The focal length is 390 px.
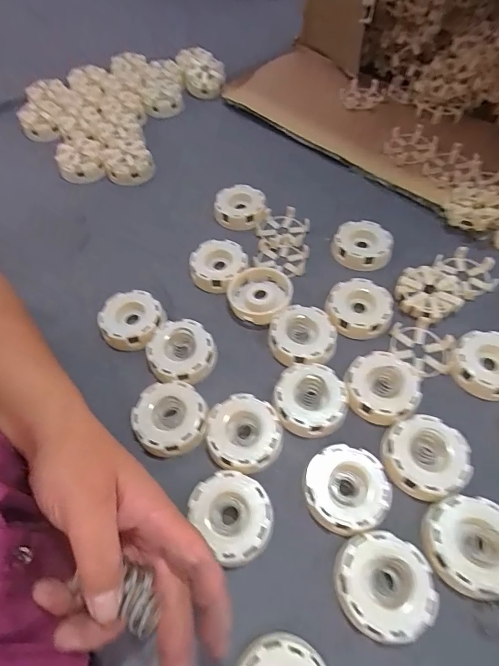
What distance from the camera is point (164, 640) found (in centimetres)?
23.0

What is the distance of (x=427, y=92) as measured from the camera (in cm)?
55.7

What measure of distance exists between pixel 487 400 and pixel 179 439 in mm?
282

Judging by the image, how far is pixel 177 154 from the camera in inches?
28.86

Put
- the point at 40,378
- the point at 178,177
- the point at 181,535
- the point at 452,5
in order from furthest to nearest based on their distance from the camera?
the point at 178,177, the point at 452,5, the point at 40,378, the point at 181,535

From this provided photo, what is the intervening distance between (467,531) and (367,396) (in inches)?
4.86

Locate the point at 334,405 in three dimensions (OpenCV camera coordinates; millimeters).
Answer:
(76, 65, 350)

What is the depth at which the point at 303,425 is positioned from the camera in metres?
0.343

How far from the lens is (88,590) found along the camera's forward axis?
20.1 cm

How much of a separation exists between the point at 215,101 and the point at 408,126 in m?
0.326

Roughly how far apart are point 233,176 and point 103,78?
10.88 inches

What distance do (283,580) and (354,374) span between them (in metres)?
0.184

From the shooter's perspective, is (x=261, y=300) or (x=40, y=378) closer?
(x=40, y=378)

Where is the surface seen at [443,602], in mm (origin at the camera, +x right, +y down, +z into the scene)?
(143, 198, 288)

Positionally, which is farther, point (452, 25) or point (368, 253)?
point (452, 25)

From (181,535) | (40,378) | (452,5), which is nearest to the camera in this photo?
(181,535)

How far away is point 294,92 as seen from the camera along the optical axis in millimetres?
692

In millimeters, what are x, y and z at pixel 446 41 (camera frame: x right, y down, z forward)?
(279, -412, 555)

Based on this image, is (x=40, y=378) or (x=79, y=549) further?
(x=40, y=378)

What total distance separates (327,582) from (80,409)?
0.773ft

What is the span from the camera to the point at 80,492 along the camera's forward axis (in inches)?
8.35

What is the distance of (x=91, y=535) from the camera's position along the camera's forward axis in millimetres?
206

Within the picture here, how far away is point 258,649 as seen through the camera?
257mm
